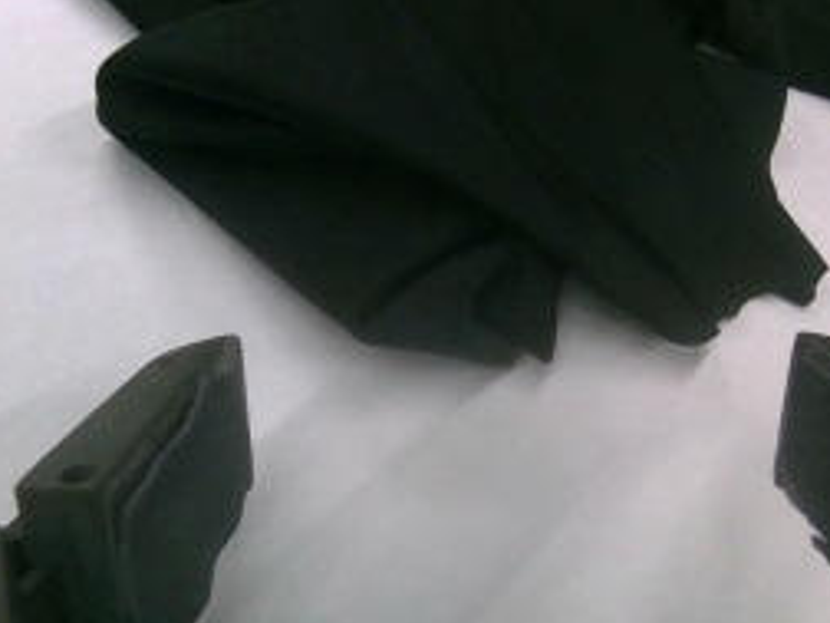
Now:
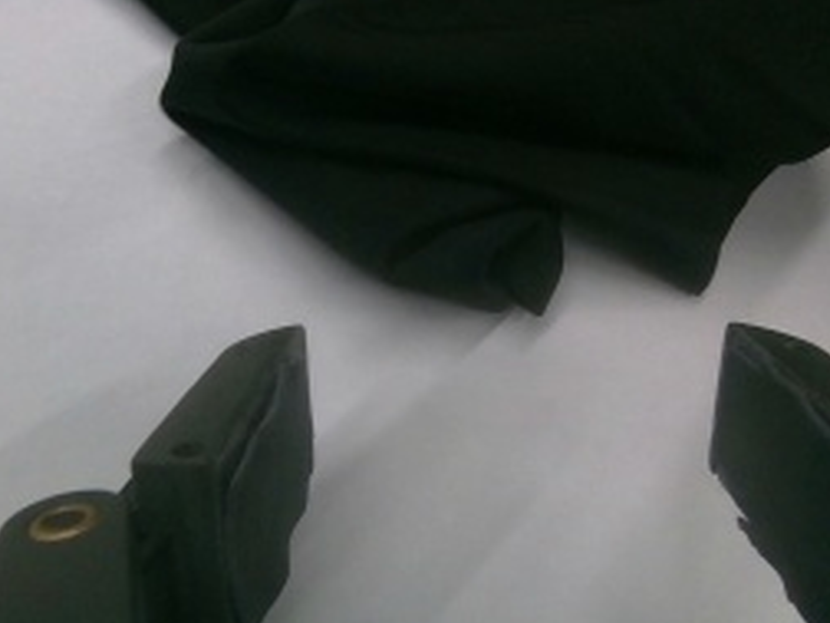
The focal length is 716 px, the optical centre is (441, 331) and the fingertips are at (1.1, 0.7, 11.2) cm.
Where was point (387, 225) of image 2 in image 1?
[357, 275]
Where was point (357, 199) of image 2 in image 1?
[330, 234]
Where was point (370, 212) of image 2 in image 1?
[345, 250]
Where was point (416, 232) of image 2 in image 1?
[391, 283]
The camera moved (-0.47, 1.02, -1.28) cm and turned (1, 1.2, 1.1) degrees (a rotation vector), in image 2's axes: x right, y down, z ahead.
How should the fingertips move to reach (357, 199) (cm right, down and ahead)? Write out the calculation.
Same point in image 1: (330, 234)
Lens distortion: small
Without the rotation = (330, 234) rotated by (-1, -1.2, -1.1) degrees = (313, 249)
Parallax in y = 249 - 199 = 50 px
Pixels from centre = 249 - 331 = -82 px
Depth = (focal length * move down - pixels from centre * move ahead) / parallax = (716 * 1.02 - (-82) * (-1.28)) / 50 = (730.32 - 104.96) / 50 = 625.36 / 50 = 12.5 cm
Right of the camera = (x - centre x) * depth / focal length = (357 - 441) * 12.5 / 716 = -1.5 cm
Down from the camera = (y - centre y) * depth / focal length = (199 - 331) * 12.5 / 716 = -2.3 cm
From the fingertips = (right, down, depth) - fingertips = (-1.5, -2.3, 12.5) - (1.1, 0.7, 11.2) = (-2.6, -3.0, 1.3) cm
Would the fingertips close on that exact spot? no
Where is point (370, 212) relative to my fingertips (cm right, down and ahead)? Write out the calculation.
Same point in image 1: (345, 250)
Lens distortion: small
Without the rotation = (345, 250) rotated by (-1, -1.2, -1.1) degrees = (328, 264)
Parallax in y = 264 - 212 = 52 px
Pixels from centre = 264 - 331 = -67 px
Depth = (focal length * move down - pixels from centre * move ahead) / parallax = (716 * 1.02 - (-67) * (-1.28)) / 52 = (730.32 - 85.76) / 52 = 644.56 / 52 = 12.4 cm
Right of the camera = (x - centre x) * depth / focal length = (370 - 441) * 12.4 / 716 = -1.2 cm
Down from the camera = (y - centre y) * depth / focal length = (212 - 331) * 12.4 / 716 = -2.1 cm
From the fingertips = (right, down, depth) - fingertips = (-1.2, -2.1, 12.4) - (1.1, 0.7, 11.2) = (-2.3, -2.8, 1.2) cm
Would the fingertips close on that exact spot? no
